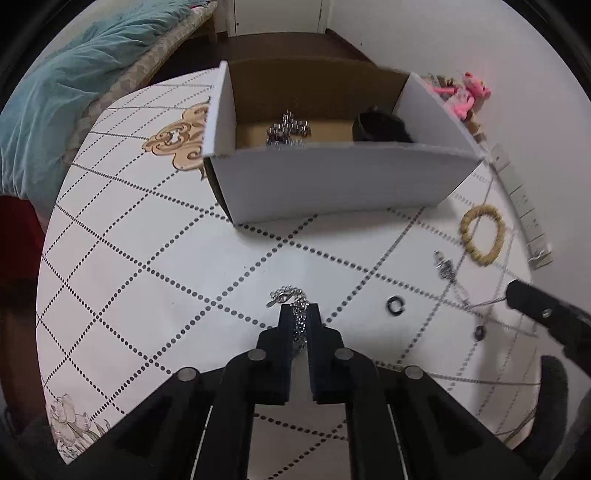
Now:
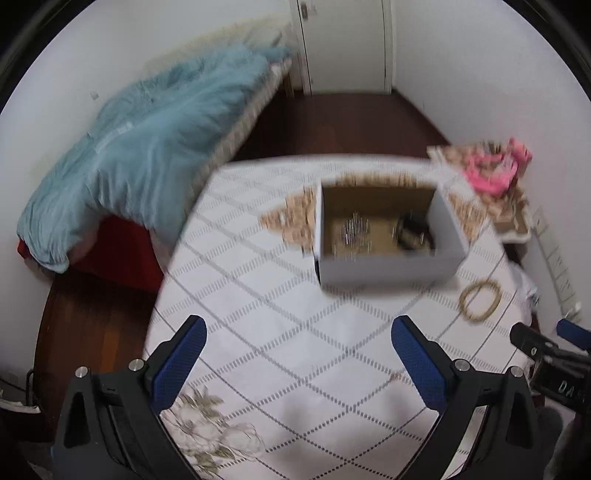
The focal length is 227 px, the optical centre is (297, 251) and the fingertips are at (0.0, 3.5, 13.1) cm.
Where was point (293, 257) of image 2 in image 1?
[190, 189]
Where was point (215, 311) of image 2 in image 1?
[85, 295]
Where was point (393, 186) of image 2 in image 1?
[343, 63]
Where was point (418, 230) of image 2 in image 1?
[388, 131]
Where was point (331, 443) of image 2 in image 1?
out of view
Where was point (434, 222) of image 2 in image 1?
[411, 120]
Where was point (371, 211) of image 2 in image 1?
[312, 112]
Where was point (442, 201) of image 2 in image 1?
[422, 89]
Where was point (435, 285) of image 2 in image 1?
[425, 213]
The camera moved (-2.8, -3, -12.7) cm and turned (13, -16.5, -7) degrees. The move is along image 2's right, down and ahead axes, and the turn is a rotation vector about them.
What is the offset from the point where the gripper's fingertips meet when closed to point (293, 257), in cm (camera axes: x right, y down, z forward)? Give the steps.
Same point in image 1: (190, 189)
Lens distortion: too large to triangulate
Depth by eye ≈ 31.8 cm
Right of the camera = (x - centre x) × depth / focal length = (293 - 297) × 31.8 / 227 = -0.6 cm
Down from the camera = (y - centre y) × depth / focal length = (257 - 251) × 31.8 / 227 = 0.8 cm
Offset = (right, down, depth) - fingertips = (-0.6, 0.8, 31.8) - (0.0, 3.5, 13.1) = (-0.6, -2.7, 18.7) cm
Would the fingertips close on that exact spot? no
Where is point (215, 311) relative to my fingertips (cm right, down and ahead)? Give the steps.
Same point in image 1: (85, 295)
Lens distortion: too large to triangulate
Depth by eye ≈ 28.5 cm
Right of the camera ≈ -11.1 cm
Down from the camera ≈ 8.1 cm
Offset = (right, down, depth) - fingertips = (-11.1, 8.1, 28.5) - (0.0, 3.5, 13.1) = (-11.1, 4.6, 15.4) cm
Would the fingertips close on that exact spot? no
